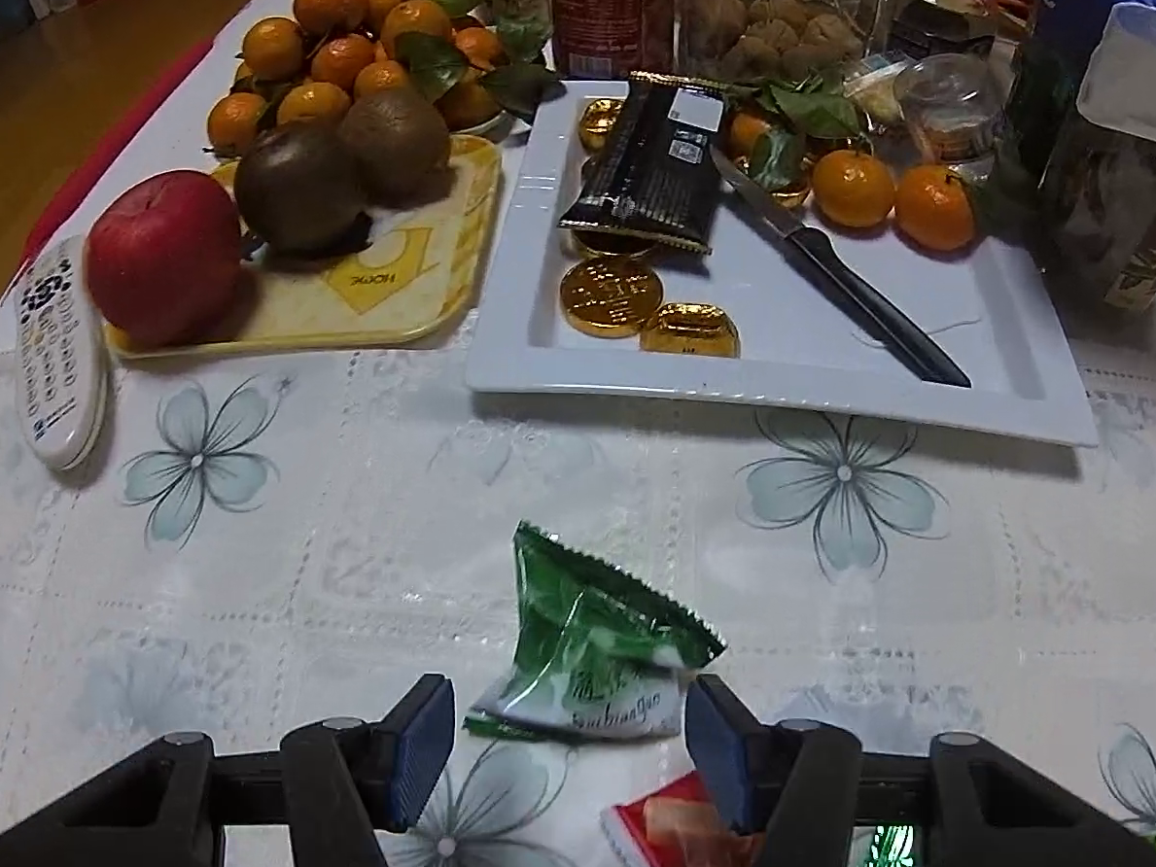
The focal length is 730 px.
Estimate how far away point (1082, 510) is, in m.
0.237
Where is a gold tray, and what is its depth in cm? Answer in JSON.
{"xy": [388, 294], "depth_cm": 30.1}
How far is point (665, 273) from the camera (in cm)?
29.4
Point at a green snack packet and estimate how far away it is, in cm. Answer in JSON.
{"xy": [610, 658], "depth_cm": 19.8}
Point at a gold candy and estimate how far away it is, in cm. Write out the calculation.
Pixel: (610, 298)
Opposite edges: (560, 297), (661, 297)
Size in pixels = 661 − 560 = 101 px
Physical size ≈ 4.0 cm
Distance from the camera = focal length × physical size / size in pixels = 730 × 4.0 / 101 = 28.9 cm
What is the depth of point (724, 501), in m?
0.247
